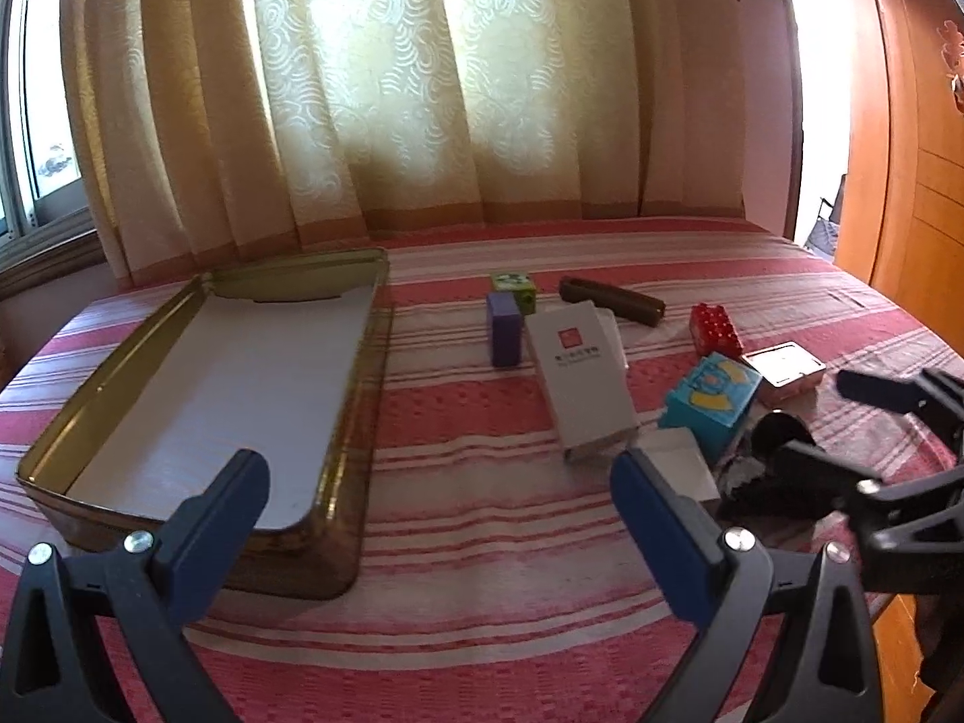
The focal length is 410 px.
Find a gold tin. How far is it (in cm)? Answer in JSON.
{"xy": [306, 559], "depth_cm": 12.2}
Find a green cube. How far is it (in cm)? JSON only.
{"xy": [504, 279], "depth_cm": 32.5}
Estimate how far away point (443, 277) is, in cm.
42.0
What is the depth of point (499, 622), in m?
0.13
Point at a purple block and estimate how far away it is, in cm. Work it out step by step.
Location: (504, 316)
Opposite edges: (504, 292), (506, 367)
Span in pixels = √((506 − 504)² + (367 − 292)²) = 75 px
True span ≈ 5.1 cm
Distance = focal length × true span ÷ span in pixels = 410 × 5.1 ÷ 75 = 27.9 cm
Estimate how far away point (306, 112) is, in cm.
42.7
